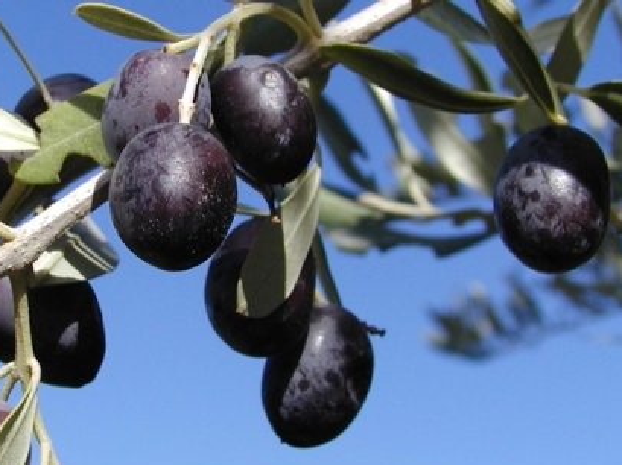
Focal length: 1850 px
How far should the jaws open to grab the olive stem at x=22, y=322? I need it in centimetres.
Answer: Probably around 0.2 cm.
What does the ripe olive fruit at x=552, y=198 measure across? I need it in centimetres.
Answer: Looks like 1.8 cm.
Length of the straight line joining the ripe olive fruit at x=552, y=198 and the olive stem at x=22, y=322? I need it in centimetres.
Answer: Straight line: 8.5 cm.
